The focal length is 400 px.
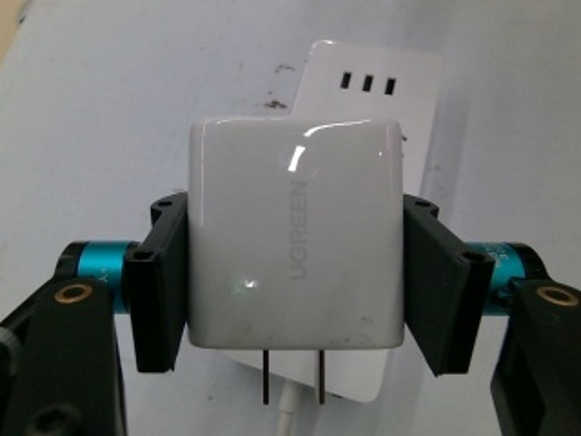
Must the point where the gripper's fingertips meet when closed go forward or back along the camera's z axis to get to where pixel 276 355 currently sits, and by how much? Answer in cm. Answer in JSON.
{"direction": "forward", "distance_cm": 9.7}

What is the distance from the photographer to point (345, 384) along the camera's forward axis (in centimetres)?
20.4

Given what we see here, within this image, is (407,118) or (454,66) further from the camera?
(454,66)

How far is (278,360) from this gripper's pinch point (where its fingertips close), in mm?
118

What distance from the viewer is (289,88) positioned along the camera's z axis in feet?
0.993

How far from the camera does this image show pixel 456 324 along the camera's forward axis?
0.224 feet

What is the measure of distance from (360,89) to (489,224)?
0.384ft

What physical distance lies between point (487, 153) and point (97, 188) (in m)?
0.278

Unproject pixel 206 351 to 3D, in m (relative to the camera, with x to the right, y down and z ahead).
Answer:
(-0.053, 0.084, 0.243)

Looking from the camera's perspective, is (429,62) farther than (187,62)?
No

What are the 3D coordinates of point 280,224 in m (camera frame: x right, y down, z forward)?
(-0.002, 0.001, 0.077)

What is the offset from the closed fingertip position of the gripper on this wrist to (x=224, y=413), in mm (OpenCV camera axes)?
(-39, 108, 117)

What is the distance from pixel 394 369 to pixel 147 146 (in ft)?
0.761

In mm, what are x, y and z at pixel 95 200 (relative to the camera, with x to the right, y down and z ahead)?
(-148, -13, 286)

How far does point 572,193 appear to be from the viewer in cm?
25.8

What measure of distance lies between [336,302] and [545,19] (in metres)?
0.323

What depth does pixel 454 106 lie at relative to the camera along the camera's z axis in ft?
0.934

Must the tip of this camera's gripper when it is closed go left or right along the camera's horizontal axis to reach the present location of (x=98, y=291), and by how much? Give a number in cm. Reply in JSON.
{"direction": "left", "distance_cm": 3.3}

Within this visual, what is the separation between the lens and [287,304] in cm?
7.8

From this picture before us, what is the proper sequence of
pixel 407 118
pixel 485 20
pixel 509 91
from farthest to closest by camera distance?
pixel 485 20 → pixel 509 91 → pixel 407 118

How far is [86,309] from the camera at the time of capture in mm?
61

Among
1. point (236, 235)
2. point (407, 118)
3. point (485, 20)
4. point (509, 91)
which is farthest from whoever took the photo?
point (485, 20)

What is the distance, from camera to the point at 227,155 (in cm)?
8.0

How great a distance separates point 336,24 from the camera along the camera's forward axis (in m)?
0.318

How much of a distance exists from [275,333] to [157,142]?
254 millimetres

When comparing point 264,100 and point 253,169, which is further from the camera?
point 264,100

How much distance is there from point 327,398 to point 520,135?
0.209 m
